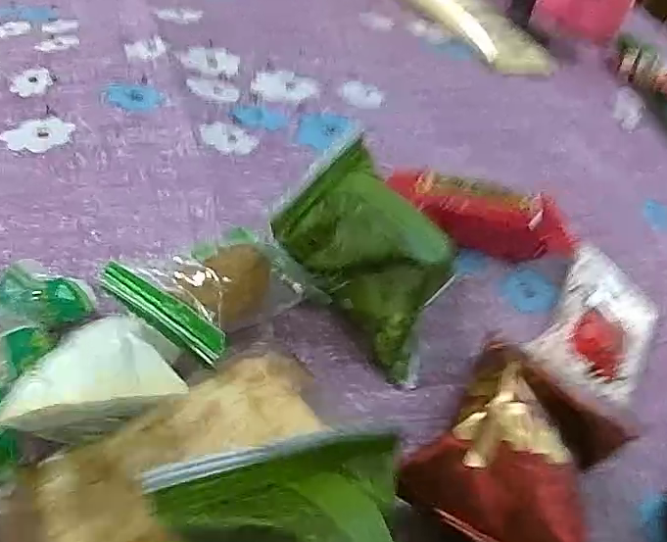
the spot at (77, 183) camera distance ... 0.187m
farther-by the spot at (392, 51) vs the spot at (18, 185) ... 0.131m
dist the spot at (18, 185) to the spot at (461, 230) ... 0.149m
measured depth of the spot at (461, 230) ... 0.199m
depth diff the spot at (360, 50) - the spot at (151, 129) ... 0.090m
estimated depth of the spot at (247, 118) ... 0.232m
range the spot at (151, 129) to the spot at (247, 118) ... 0.038m
